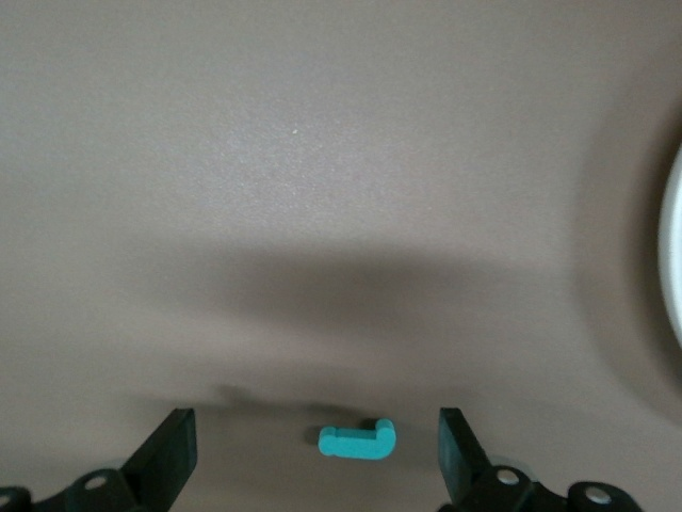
> the spot at pixel (598, 129) further than 0.075 m from cam
True or false?
true
> Now find how far the spot at pixel (598, 129) is from the spot at pixel (179, 105). Use meters.
roughly 0.175 m
> what depth is the spot at pixel (179, 105) at
Use meters.
roughly 0.168 m
> What depth does the camera see the spot at pixel (311, 277) at (meters)?
roughly 0.177 m
